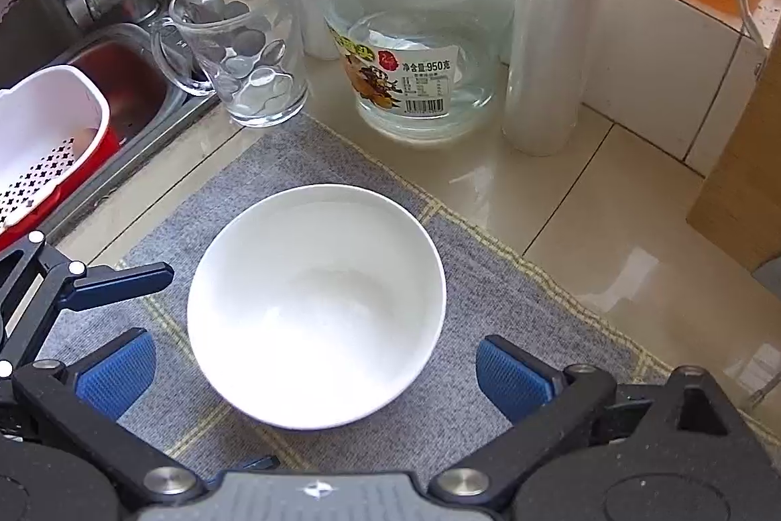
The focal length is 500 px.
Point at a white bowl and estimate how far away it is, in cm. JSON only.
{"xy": [318, 300], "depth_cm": 25.5}
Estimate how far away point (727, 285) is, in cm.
21.3
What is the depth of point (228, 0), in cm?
29.6
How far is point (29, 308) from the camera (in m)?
0.190
